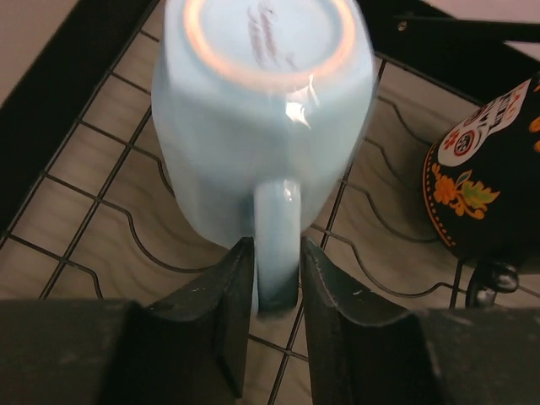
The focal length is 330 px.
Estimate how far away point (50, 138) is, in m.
0.172
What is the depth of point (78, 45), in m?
0.166
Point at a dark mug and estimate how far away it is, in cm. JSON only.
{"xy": [481, 175], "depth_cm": 16.9}
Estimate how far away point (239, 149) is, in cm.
11.4
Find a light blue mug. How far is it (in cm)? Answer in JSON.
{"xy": [263, 83], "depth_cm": 10.6}
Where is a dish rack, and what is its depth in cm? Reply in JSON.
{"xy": [102, 228], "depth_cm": 18.1}
